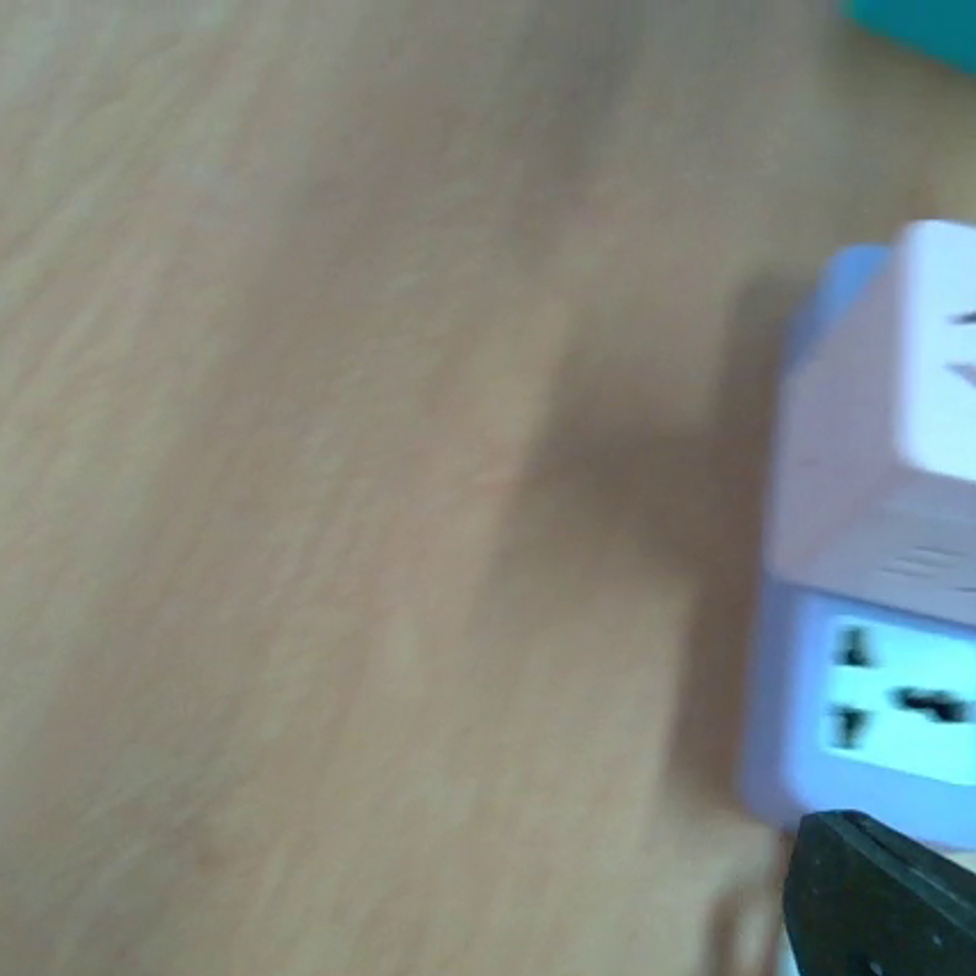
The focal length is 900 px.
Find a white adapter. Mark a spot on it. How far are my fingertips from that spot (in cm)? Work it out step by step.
Where the fingertips would meet: at (375, 859), depth ≈ 9.5 cm
White adapter: at (942, 421), depth ≈ 16.1 cm
Forward = object depth − fingertip depth = 16.1 − 9.5 = 6.6 cm
Right of the fingertips ≈ 10.3 cm
Down from the fingertips ≈ -5.6 cm
Distance = √(forward² + right² + down²) = √(6.6² + 10.3² + (-5.6)²) = 13.5 cm
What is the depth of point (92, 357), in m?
0.282
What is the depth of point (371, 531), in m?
0.257
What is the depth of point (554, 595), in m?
0.247
